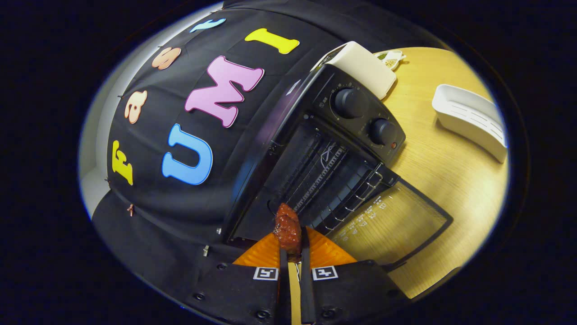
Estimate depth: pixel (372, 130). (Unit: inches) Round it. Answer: approx. 6 in
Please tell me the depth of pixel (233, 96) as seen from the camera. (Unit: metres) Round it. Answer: approx. 0.56 m
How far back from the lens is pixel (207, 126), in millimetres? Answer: approx. 590 mm
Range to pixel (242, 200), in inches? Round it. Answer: approx. 7 in
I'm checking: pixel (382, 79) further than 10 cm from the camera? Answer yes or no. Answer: yes
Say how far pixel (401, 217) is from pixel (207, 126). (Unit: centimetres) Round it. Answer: approx. 77 cm
